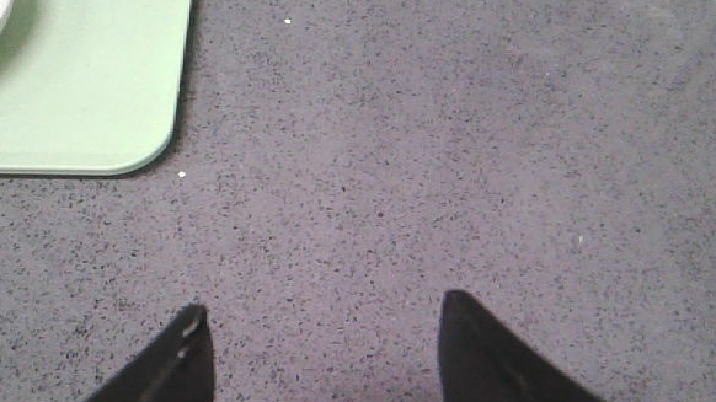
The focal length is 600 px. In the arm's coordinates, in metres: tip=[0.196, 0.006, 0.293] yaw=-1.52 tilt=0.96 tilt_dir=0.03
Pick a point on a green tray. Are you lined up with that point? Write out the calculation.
Green tray: at (73, 94)
Where the gripper would land if lowered vertically: below the image
Error right in the image ~ -0.156 m
Error up in the image ~ 0.220 m
Image right, in the arm's axes = (cos(yaw), sin(yaw)) = (cos(-1.52), sin(-1.52)) = (0.051, -0.999)
Image up, in the arm's axes = (-sin(yaw), cos(yaw)) = (0.999, 0.051)
Move = error right * image right + error up * image up = -0.156 * (0.051, -0.999) + 0.220 * (0.999, 0.051) = (0.212, 0.167) m
Goal = tip + move = (0.196, 0.006) + (0.212, 0.167) = (0.408, 0.173) m
Distance to move = sqrt(0.212**2 + 0.167**2) = 0.270 m
Lined up (within 0.02 m)? 0.270 >= 0.02, so no
